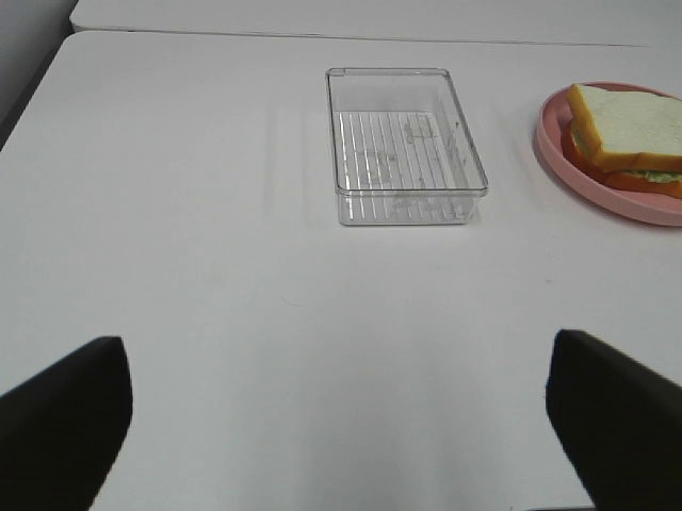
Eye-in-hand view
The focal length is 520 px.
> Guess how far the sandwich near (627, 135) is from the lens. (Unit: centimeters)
49.6 centimeters
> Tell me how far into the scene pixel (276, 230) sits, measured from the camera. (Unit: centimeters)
46.4 centimeters
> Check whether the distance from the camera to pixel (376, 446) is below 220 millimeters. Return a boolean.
False
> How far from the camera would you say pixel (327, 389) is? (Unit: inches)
14.5 inches
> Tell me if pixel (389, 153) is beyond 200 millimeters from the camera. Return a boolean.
True
